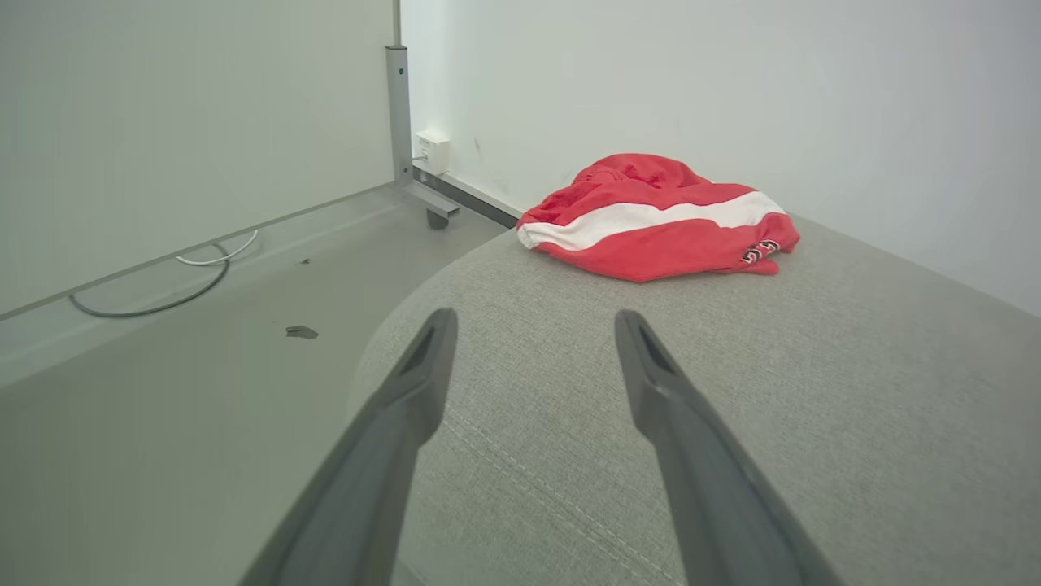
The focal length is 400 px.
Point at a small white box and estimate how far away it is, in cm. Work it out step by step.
Pixel: (432, 143)
Opposite edges: (432, 131), (432, 172)
Size in the image = 172 - 131 = 41 px
True size: about 10.0 cm
Depth = focal length * true size / size in the image = 400 * 10.0 / 41 = 97.6 cm
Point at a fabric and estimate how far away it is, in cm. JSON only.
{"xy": [641, 222], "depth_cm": 33.6}
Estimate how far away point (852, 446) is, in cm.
22.3
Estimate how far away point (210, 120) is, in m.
0.612
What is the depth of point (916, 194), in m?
0.553
